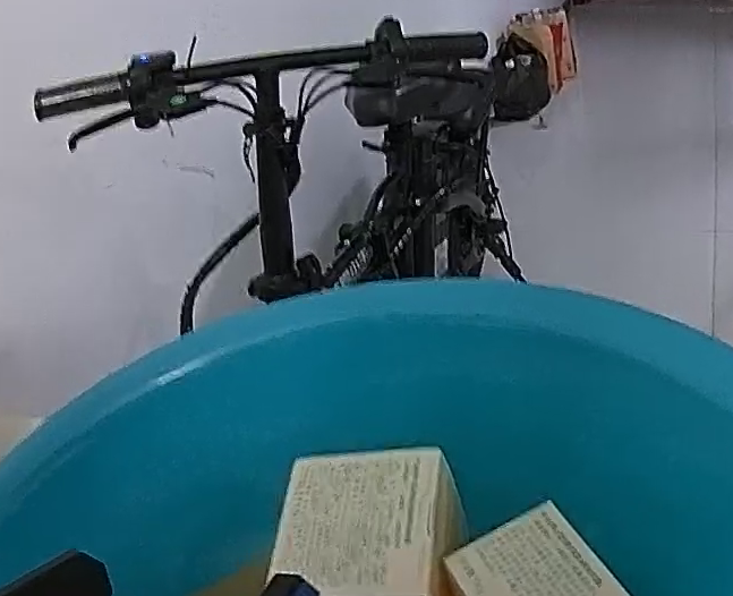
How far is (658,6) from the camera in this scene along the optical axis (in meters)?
3.29

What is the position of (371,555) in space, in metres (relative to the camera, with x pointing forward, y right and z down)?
(0.215, -0.001, 0.082)

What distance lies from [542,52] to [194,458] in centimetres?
247.5

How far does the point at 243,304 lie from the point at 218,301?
6.4cm

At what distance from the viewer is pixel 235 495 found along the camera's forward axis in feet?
0.92

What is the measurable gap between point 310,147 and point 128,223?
1.787 ft

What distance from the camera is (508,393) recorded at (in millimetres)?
241

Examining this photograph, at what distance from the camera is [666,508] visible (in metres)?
0.20

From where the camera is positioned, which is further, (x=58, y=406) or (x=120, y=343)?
(x=120, y=343)

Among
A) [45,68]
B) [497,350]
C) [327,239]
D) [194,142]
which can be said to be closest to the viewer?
[497,350]

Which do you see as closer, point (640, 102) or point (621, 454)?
point (621, 454)

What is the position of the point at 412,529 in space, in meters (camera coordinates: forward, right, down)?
(0.217, 0.014, 0.074)

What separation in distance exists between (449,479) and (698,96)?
248.1cm

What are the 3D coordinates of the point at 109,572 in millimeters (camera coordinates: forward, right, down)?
(262, -113, 107)

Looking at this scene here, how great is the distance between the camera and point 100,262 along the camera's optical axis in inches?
38.66

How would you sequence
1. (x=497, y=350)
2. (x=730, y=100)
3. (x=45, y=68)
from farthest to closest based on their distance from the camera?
(x=730, y=100) > (x=45, y=68) > (x=497, y=350)

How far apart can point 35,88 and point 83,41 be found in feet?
0.38

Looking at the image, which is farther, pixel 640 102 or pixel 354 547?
pixel 640 102

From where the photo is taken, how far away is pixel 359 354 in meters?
0.27

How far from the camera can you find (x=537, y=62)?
2.36 metres

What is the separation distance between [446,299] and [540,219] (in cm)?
169.0

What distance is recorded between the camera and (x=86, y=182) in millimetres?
952

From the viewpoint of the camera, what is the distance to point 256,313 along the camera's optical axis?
28.9cm
